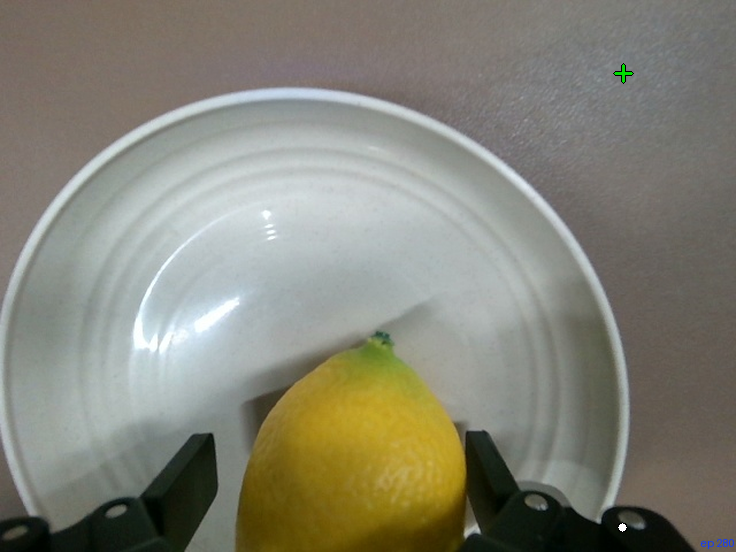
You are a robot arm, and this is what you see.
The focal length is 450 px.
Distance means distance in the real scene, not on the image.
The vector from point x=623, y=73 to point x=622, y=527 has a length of 12.8 centimeters.
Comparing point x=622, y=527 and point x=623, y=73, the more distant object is point x=623, y=73.
